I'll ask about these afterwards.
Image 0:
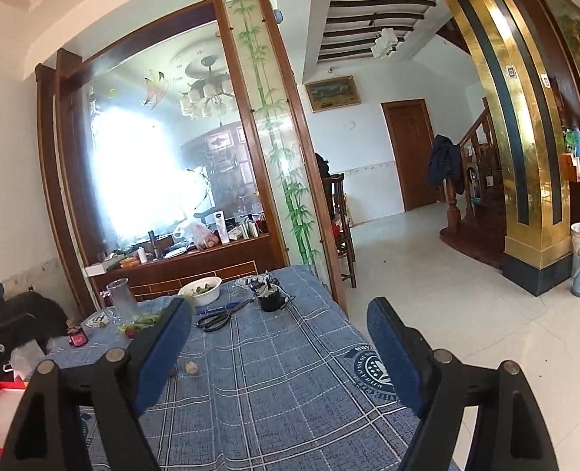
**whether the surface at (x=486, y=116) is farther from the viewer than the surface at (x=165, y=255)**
Yep

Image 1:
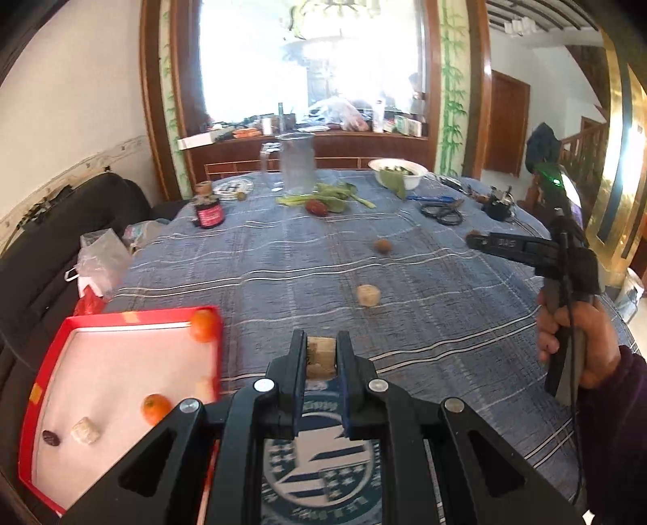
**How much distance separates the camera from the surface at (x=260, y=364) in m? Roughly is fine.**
0.2

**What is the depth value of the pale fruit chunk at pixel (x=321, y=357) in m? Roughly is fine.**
0.1

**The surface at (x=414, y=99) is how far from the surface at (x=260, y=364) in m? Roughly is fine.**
1.2

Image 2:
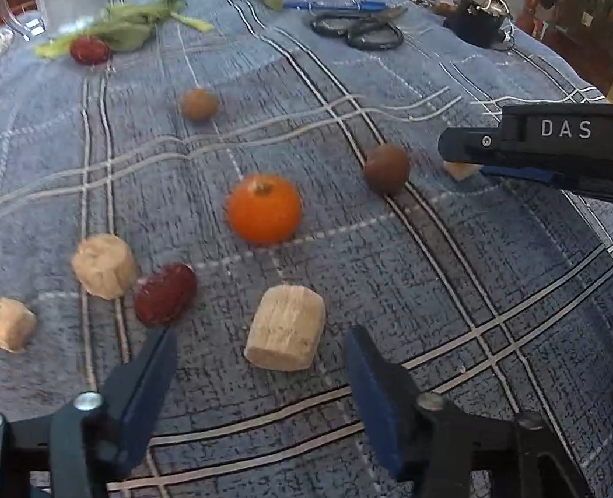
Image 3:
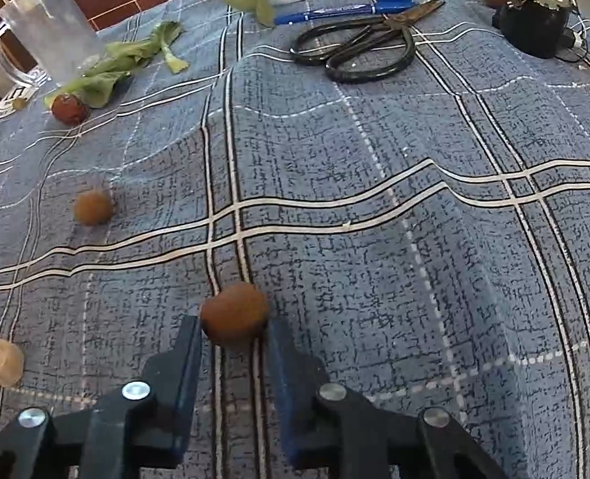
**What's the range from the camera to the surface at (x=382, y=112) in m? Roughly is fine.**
0.2

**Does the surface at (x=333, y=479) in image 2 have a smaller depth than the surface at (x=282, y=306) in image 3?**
Yep

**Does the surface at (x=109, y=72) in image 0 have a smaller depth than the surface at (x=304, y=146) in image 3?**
Nope

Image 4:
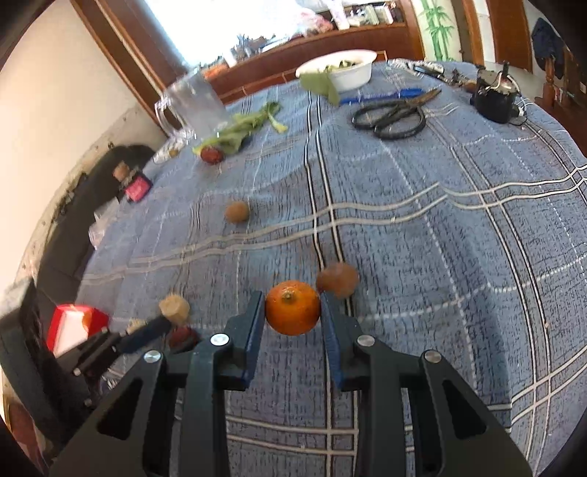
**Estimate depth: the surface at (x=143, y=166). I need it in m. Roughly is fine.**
1.1

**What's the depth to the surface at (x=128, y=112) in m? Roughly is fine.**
1.1

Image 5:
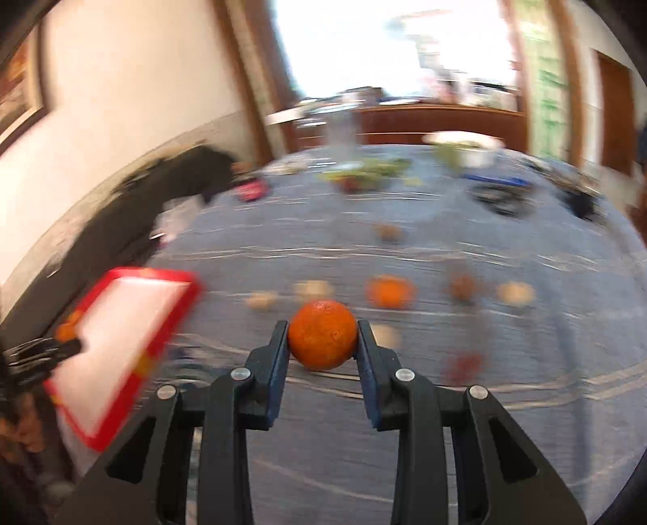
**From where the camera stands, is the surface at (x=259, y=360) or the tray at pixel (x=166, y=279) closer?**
surface at (x=259, y=360)

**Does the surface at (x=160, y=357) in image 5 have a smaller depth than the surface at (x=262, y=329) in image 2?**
Nope

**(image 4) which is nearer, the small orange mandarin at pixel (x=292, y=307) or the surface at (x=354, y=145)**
small orange mandarin at pixel (x=292, y=307)

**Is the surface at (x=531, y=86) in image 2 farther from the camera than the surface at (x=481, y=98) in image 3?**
Yep

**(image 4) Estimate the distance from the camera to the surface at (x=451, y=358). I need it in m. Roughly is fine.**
0.1

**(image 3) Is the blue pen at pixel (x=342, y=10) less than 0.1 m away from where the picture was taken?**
Nope

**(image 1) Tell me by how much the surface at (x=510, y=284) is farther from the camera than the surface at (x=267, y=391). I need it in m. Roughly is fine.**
0.2

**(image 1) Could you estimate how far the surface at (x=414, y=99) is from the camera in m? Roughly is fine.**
0.9

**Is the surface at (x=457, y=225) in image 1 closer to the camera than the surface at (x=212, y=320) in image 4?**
Nope

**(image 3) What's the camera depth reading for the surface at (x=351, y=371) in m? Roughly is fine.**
0.1

